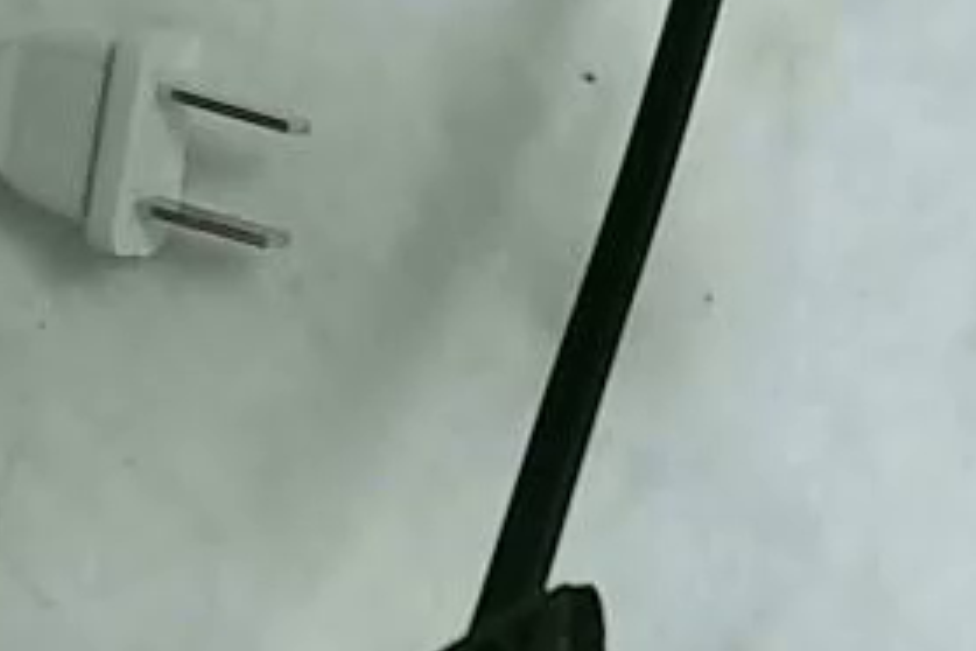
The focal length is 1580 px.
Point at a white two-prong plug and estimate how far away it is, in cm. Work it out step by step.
Location: (82, 117)
Edges: (59, 215), (69, 37)
Size in the image = √((69 - 59)² + (215 - 37)²) = 178 px
Physical size ≈ 2.0 cm
Depth = focal length · physical size / size in the image = 1580 · 2.0 / 178 = 17.8 cm
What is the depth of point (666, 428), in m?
0.184
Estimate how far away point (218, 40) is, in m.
0.182
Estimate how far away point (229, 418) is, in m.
0.183
